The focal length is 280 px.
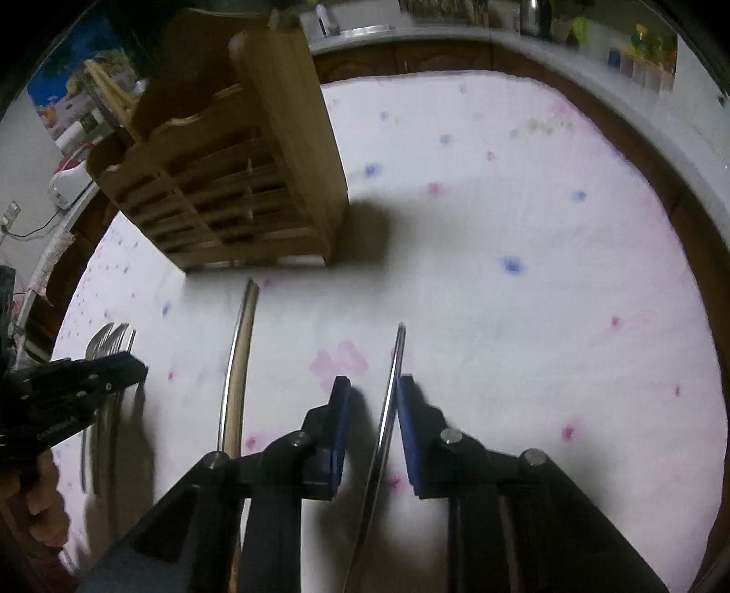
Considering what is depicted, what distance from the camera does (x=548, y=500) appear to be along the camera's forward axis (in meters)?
0.051

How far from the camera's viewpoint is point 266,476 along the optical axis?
0.205 feet

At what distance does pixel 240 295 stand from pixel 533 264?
0.600 feet

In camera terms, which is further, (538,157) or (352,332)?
(538,157)

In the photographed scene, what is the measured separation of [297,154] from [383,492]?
156mm

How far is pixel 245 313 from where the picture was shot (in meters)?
0.163

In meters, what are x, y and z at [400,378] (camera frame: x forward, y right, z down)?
(0.119, 0.013, 0.029)

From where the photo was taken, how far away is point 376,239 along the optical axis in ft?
0.559

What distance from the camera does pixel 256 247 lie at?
0.163m

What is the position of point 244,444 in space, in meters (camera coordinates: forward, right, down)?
(0.124, -0.066, 0.069)

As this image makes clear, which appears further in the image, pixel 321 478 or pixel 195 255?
pixel 195 255

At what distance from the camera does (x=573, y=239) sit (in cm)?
14.4

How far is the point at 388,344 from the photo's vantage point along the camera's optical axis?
0.137 metres

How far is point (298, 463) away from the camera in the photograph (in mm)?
70

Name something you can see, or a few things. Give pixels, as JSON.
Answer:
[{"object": "kitchen counter", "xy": [456, 32]}]

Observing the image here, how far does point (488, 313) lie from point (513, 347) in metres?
0.022

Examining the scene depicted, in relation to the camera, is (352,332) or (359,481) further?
(352,332)

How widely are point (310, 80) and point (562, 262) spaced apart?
0.579 feet
